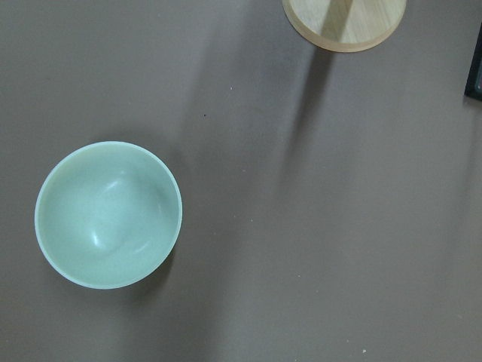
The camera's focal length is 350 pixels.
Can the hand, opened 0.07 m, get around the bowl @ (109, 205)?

No.

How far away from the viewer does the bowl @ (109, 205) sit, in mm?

377 mm.

